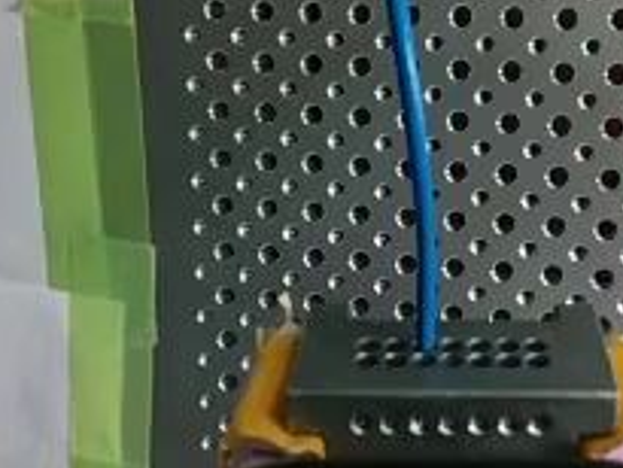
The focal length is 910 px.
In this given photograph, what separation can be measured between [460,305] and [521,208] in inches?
1.91

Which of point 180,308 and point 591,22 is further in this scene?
point 180,308

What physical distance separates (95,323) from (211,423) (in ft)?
0.23

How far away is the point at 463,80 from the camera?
0.35 m

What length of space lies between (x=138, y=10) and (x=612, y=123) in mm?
197

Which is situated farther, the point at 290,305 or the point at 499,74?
the point at 290,305

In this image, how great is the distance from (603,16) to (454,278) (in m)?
0.12

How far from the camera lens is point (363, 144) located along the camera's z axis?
0.37 m

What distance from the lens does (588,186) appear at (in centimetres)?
34.5

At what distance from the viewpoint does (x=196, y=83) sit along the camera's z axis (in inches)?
15.33

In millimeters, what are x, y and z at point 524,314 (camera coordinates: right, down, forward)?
(86, 33, 366)

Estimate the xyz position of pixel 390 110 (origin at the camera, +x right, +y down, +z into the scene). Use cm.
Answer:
(3.1, -4.9, 36.2)

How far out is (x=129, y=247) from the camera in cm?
41.5

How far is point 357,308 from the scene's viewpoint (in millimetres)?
389

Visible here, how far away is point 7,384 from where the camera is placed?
456 millimetres

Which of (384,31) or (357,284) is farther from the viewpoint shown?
(357,284)

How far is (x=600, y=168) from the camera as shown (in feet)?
1.12

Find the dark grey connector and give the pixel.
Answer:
(454, 375)
